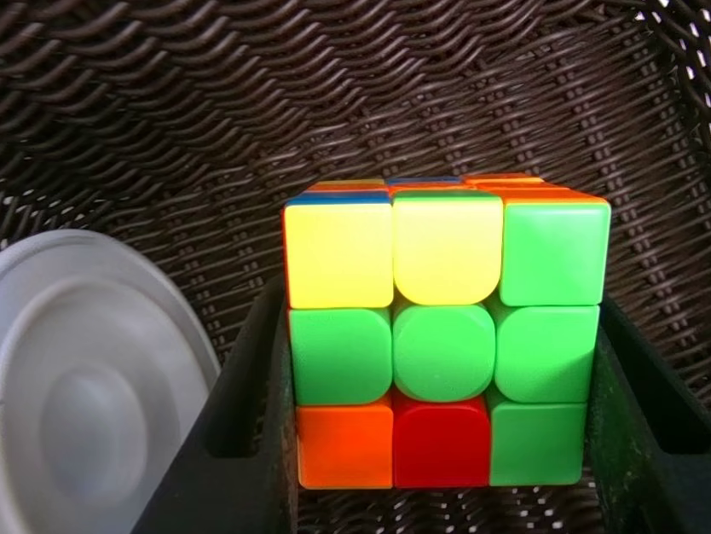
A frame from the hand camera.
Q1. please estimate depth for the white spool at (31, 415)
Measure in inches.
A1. 4.5 in

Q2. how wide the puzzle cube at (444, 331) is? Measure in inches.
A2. 0.8 in

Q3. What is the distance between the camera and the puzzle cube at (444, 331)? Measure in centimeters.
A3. 10.6 cm

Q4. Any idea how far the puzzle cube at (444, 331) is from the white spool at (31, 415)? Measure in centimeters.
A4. 8.8 cm

